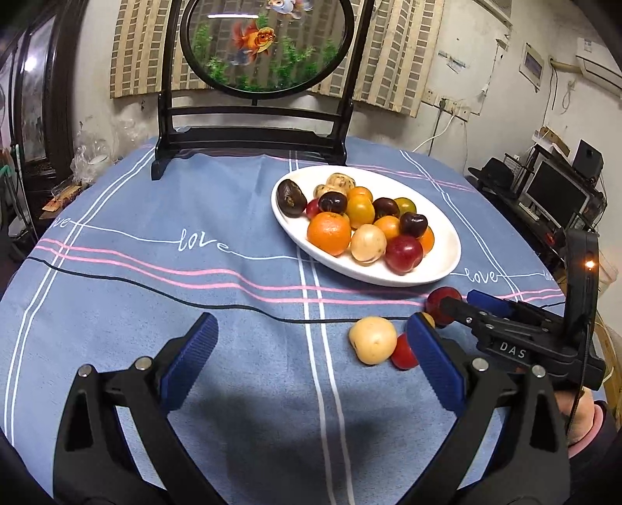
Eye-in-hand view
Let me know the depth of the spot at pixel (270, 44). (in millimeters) 293 millimeters
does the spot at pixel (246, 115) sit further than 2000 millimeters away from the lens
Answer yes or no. no
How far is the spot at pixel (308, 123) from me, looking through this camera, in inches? 39.3 inches
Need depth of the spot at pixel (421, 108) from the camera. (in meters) 0.955 meters
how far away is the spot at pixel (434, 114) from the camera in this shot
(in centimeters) 97.1 centimeters
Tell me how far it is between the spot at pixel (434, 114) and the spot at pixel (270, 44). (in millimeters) 1032 millimeters
